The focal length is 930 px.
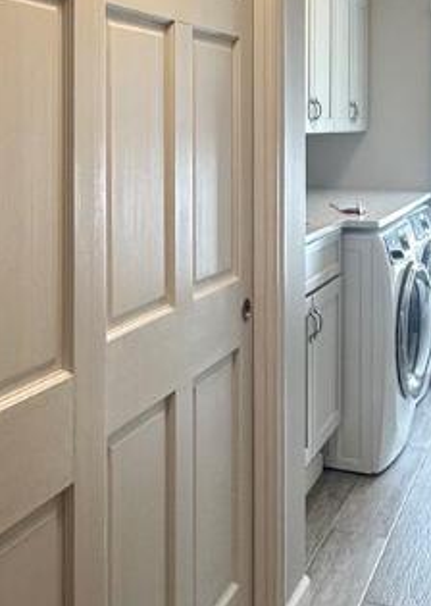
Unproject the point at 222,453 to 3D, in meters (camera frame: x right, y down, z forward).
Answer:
(0.01, 0.36, 2.27)

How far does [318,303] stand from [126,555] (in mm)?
1870

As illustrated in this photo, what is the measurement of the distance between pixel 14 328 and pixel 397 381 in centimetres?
285

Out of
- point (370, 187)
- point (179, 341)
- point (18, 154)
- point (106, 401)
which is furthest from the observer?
point (370, 187)

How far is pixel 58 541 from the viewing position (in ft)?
4.76

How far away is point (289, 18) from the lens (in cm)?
239

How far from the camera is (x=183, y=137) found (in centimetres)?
193

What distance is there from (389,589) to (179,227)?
155cm

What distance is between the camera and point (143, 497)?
184 centimetres

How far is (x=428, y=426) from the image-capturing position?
4.54 metres

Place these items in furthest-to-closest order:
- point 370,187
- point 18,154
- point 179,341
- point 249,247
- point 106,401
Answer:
point 370,187 > point 249,247 > point 179,341 > point 106,401 > point 18,154

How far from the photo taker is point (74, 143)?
4.65ft

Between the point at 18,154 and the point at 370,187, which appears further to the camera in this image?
the point at 370,187

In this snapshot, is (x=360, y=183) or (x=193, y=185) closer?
(x=193, y=185)

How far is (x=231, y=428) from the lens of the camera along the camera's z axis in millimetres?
2317

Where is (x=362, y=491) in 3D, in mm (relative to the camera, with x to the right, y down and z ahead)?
(573, 736, 3707)

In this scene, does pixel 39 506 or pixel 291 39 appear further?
pixel 291 39

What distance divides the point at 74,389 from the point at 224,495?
930 millimetres

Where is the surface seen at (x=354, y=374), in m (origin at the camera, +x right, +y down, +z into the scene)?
(0.57, 0.29, 3.85)

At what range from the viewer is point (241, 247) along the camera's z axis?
7.60ft

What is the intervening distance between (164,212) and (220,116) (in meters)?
0.40

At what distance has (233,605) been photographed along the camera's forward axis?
2.37m

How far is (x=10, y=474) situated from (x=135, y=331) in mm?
513
